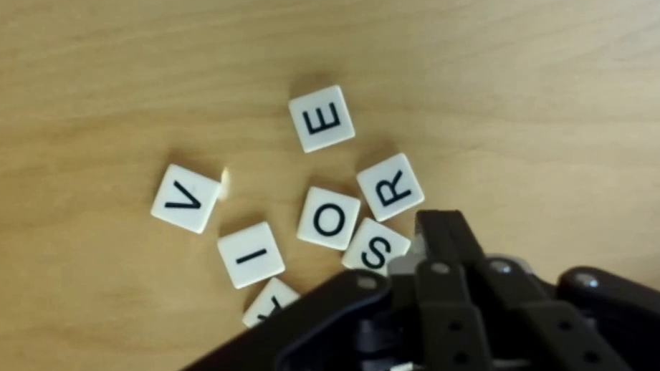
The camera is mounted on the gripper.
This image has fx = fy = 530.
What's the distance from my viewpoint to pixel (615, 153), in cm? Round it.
Approximately 19 centimetres.
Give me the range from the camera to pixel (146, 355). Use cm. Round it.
About 19 centimetres.
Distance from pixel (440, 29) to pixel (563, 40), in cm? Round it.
I'd say 4 centimetres.
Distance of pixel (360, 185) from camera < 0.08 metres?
no
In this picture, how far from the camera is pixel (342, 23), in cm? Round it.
It's roughly 18 centimetres from the lens.
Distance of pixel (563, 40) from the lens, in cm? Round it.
Its depth is about 18 centimetres.
